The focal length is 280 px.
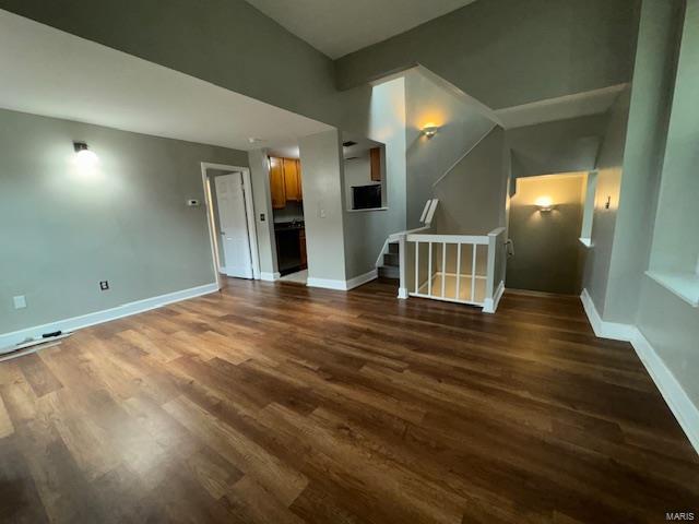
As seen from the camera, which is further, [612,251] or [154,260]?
[154,260]

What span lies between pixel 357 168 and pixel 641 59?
4868 mm

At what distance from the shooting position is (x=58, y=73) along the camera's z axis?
2129 millimetres

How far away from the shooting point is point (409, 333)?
2.75 m

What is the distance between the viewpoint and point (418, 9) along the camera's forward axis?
2791 millimetres

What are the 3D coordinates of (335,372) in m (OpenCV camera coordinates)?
(-0.11, 0.86, 2.14)

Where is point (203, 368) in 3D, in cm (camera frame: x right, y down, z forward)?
(-121, 88, 229)

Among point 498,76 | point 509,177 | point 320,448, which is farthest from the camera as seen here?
point 509,177

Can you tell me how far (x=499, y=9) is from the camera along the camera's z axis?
103 inches

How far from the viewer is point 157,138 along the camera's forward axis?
3816 mm

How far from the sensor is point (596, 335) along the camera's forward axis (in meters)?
2.54

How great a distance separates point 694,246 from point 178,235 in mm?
5505

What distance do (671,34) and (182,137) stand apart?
5.06 meters

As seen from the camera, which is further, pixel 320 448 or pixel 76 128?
pixel 76 128

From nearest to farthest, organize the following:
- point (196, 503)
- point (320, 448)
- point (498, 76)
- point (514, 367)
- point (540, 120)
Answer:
1. point (196, 503)
2. point (320, 448)
3. point (514, 367)
4. point (498, 76)
5. point (540, 120)

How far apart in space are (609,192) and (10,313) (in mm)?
6070

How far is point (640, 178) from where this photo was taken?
2193mm

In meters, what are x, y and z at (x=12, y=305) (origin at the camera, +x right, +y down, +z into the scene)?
(-3.47, 0.44, 2.84)

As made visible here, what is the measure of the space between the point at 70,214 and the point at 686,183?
5.70m

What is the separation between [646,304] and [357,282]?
3248 mm

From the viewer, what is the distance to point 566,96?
2.54 m

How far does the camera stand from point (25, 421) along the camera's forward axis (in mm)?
1764

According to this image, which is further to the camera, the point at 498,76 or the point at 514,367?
the point at 498,76
